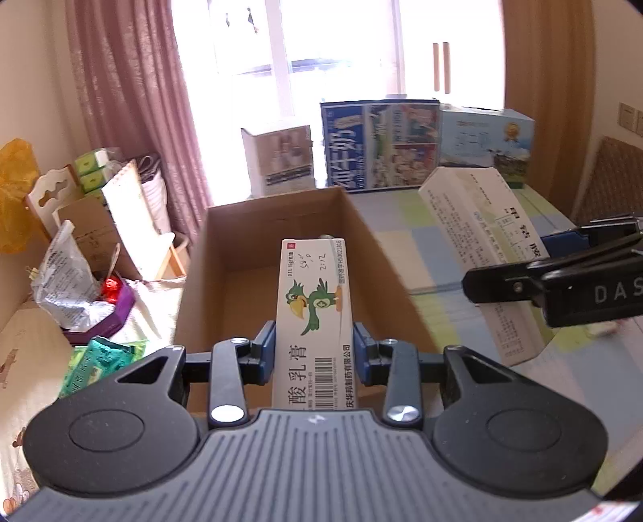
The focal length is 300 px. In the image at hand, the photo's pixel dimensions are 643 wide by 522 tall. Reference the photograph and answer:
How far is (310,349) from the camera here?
0.135m

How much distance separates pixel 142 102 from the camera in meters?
1.240

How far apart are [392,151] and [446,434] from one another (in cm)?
67.2

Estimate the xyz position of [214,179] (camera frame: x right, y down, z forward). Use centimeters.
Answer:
(-58.9, -43.4, 164.2)

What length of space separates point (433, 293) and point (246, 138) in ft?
1.597

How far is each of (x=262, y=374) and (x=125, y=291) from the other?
969 mm

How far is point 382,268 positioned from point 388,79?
1634 millimetres

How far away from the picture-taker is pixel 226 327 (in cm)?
40.8

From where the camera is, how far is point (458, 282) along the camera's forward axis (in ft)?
1.443

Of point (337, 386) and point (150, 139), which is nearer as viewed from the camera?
point (337, 386)

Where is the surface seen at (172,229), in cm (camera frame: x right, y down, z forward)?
(-87.2, -15.3, 168.2)

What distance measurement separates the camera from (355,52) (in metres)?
1.476

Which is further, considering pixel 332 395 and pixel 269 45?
pixel 269 45

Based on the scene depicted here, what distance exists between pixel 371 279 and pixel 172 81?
1.490 metres

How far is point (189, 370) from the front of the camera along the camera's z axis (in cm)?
9.0

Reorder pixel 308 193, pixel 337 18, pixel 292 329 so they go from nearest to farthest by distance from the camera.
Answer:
pixel 292 329 < pixel 308 193 < pixel 337 18

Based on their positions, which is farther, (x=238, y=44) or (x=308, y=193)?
(x=238, y=44)

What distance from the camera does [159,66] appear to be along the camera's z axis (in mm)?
1142

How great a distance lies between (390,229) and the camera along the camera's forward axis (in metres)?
0.576

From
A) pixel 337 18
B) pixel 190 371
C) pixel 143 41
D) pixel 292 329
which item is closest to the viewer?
pixel 190 371

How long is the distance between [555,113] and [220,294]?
111.8cm

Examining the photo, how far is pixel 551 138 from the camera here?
0.735 m

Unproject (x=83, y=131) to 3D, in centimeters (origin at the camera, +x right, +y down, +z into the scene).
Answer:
(-143.3, -75.8, 132.1)
